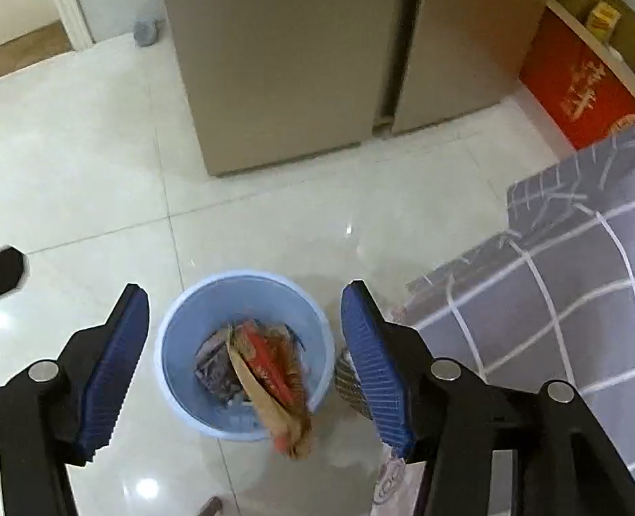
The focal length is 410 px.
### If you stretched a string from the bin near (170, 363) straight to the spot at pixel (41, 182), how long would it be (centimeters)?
about 70.5cm

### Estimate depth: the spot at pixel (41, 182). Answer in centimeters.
about 90.5cm

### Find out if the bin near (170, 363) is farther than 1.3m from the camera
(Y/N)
N

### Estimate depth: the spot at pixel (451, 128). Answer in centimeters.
about 105.2cm

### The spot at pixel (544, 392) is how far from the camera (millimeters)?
about 80mm

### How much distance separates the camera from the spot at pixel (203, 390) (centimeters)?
about 68.4cm

